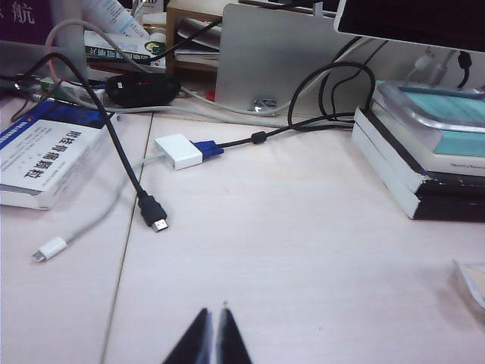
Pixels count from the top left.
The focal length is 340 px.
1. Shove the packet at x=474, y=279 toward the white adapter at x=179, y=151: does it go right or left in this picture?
Left
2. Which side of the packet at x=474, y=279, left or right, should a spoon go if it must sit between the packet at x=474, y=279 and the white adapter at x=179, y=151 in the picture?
Left
